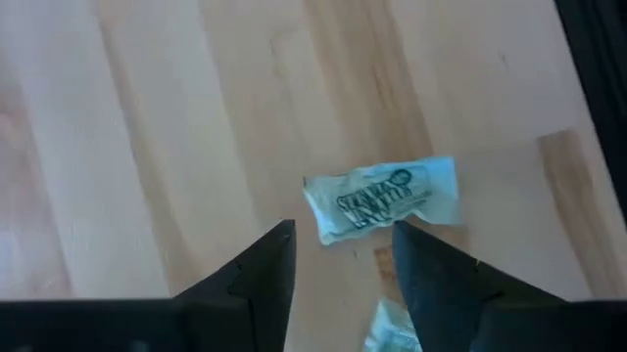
What depth does the camera see the spot at column 465, row 275 at? 2.6 in
Say how far the spot at column 137, row 149 is from the loose packet near column 385, row 198. 4.3 in
What distance separates the loose packet near column 385, row 198 from the camera? 4.9 in
Any idea how far the spot at column 465, row 275 is from the spot at column 528, row 51? 4.3 in
Please tell me the depth of the spot at column 212, row 230 as seen from the camera. 5.4 in
Where along the depth axis is the spot at column 137, row 149, counting from the camera? 5.5 in
